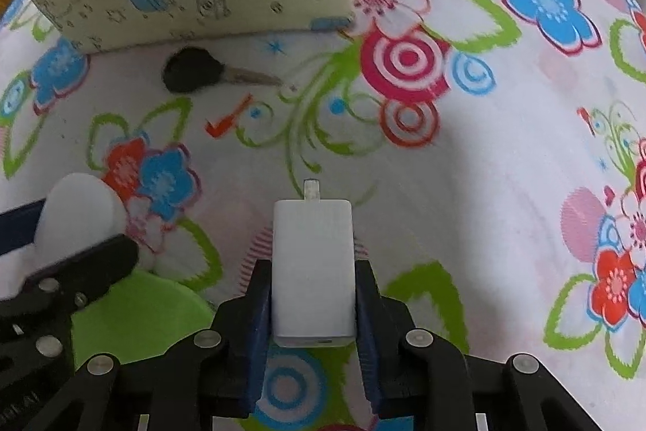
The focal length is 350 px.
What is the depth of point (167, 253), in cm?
15.9
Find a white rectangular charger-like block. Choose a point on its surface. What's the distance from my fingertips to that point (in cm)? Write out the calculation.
Where the fingertips would meet: at (313, 279), depth ~ 12.9 cm
White rectangular charger-like block: at (312, 268), depth ~ 10.3 cm
Ahead = object depth - fingertip depth = 10.3 - 12.9 = -2.6 cm
Right of the fingertips ~ -0.1 cm
Down from the fingertips ~ -1.1 cm
Distance = sqrt(ahead**2 + right**2 + down**2) = sqrt((-2.6)**2 + (-0.1)**2 + (-1.1)**2) = 2.8 cm
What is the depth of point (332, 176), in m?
0.161
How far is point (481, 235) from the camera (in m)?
0.143
